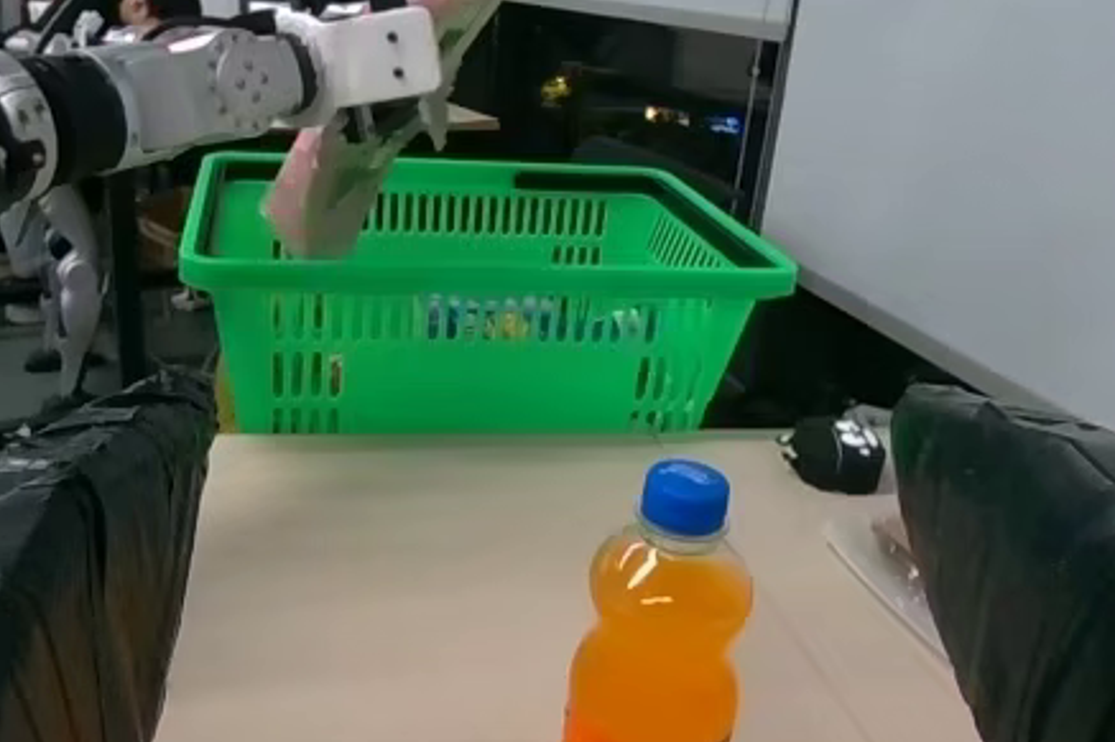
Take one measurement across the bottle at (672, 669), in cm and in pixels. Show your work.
True span ≈ 5.6 cm
Edges: (574, 657), (736, 678)
Span in pixels = √((736 − 574)² + (678 − 657)²) = 163 px
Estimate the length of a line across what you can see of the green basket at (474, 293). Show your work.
True span ≈ 39.2 cm
Edges: (207, 293), (789, 293)
Span in pixels = 789 − 207 = 582 px
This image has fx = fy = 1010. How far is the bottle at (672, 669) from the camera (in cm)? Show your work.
Depth = focal length × true span ÷ span in pixels = 1010 × 5.6 ÷ 163 = 34.7 cm
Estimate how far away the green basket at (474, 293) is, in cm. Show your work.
Depth = focal length × true span ÷ span in pixels = 1010 × 39.2 ÷ 582 = 68.0 cm
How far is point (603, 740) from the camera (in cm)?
35.2
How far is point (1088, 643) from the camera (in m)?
0.07
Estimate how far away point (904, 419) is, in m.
0.10
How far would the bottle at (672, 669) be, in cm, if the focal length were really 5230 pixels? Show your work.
Depth = focal length × true span ÷ span in pixels = 5230 × 5.6 ÷ 163 = 179.7 cm
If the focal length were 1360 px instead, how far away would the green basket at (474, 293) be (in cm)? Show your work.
Depth = focal length × true span ÷ span in pixels = 1360 × 39.2 ÷ 582 = 91.6 cm
